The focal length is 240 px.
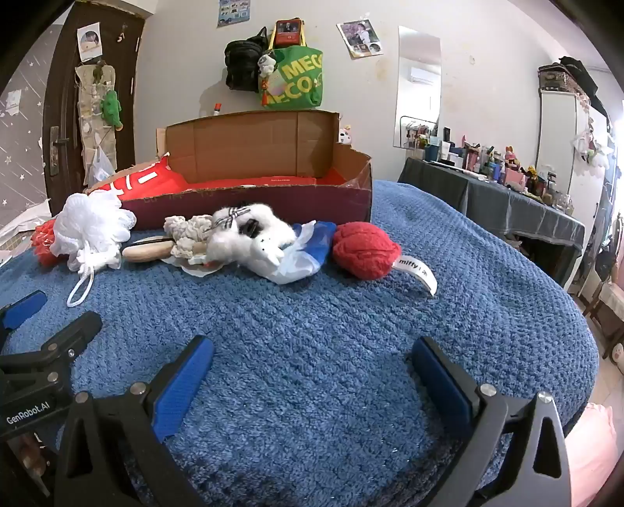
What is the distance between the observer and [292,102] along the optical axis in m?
1.013

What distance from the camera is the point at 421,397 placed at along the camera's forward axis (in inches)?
3.24

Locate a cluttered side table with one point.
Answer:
(507, 183)

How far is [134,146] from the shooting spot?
116.5cm

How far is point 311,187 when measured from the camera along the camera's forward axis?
0.207 meters

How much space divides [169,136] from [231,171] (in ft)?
0.545

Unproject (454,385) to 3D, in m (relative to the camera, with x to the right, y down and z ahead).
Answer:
(0.050, 0.041, 0.067)

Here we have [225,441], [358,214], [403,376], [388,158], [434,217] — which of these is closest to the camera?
[225,441]

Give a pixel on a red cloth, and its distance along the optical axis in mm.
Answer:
[148,179], 338 mm

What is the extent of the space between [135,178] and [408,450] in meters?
0.469

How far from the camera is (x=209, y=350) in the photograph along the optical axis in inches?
3.70

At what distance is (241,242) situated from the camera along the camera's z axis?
0.486ft

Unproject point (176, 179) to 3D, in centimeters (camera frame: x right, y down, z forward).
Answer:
(-27.3, -18.4, 40.1)

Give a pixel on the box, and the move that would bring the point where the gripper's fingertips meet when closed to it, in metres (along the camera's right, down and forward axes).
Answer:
[253, 156], offset (-0.117, -0.260, 0.292)

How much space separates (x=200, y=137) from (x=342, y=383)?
19.35 inches

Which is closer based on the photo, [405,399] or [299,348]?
[405,399]

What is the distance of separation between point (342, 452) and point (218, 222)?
152 mm

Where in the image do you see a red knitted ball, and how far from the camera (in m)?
(365, 249), 0.147 m

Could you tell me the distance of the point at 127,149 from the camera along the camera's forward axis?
1097mm

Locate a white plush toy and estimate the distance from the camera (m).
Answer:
(250, 237), 0.153 m

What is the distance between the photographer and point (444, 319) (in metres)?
0.123

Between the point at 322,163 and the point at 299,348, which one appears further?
the point at 322,163
